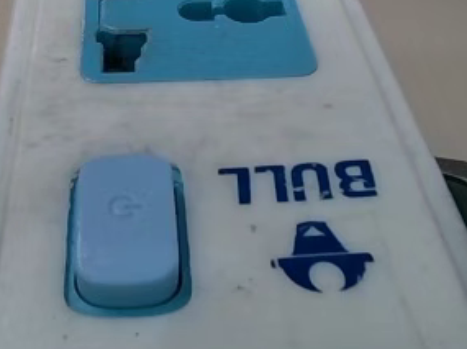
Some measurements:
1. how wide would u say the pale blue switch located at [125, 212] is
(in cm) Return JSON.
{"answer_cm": 1.1}
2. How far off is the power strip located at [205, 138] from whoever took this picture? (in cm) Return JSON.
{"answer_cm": 7.6}
